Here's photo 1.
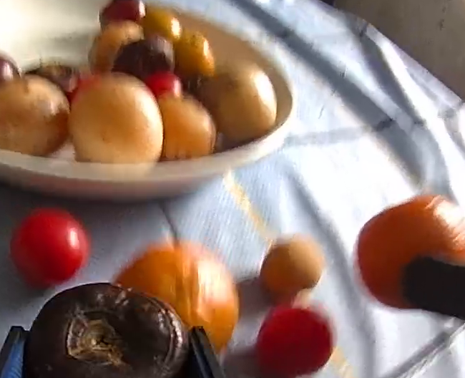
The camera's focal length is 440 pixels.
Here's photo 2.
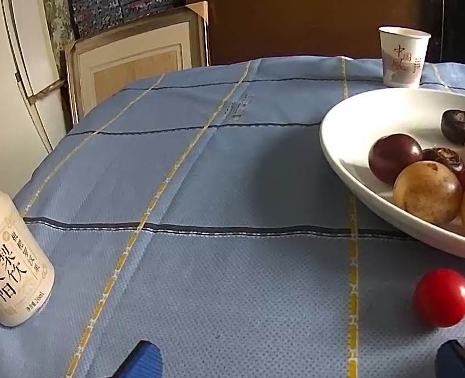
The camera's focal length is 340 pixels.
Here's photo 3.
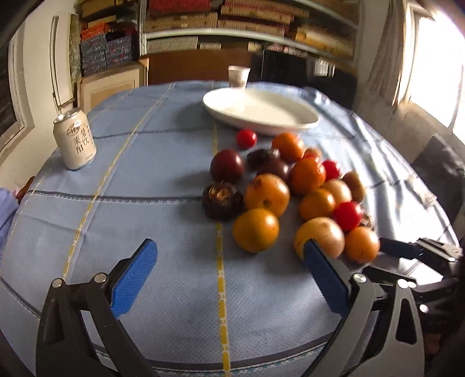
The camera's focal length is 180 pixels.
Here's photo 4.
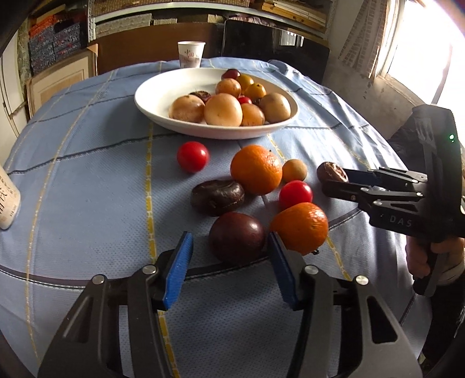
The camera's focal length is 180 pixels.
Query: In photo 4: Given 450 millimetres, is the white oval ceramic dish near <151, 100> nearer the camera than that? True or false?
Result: True
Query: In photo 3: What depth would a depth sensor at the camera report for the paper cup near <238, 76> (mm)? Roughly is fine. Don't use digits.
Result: Four hundred ninety-two millimetres
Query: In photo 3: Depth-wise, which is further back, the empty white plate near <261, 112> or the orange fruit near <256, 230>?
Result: The empty white plate
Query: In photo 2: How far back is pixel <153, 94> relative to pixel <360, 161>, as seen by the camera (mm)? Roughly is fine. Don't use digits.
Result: Two hundred sixty-seven millimetres
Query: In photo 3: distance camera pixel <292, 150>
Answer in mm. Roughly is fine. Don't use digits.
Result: Two hundred twenty-six millimetres
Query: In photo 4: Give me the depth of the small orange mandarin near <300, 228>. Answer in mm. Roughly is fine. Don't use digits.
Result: One hundred twelve millimetres
